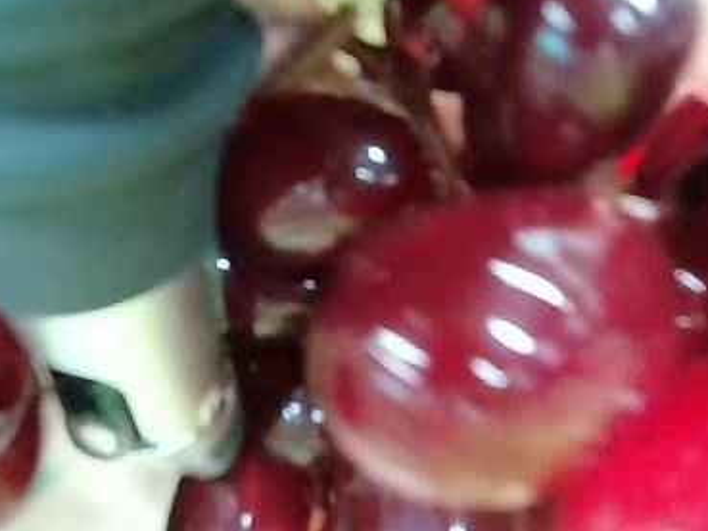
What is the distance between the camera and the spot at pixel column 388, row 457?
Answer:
6.5 centimetres.
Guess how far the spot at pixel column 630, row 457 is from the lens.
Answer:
Roughly 6.4 centimetres from the viewpoint.
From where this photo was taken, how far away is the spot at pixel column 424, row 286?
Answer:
Roughly 6.2 centimetres.
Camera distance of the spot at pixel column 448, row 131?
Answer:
7.6 centimetres or so.
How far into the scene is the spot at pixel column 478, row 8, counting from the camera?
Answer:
Close to 6.8 centimetres.
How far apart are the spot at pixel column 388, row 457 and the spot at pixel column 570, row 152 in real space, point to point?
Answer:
My estimate is 4.0 centimetres.
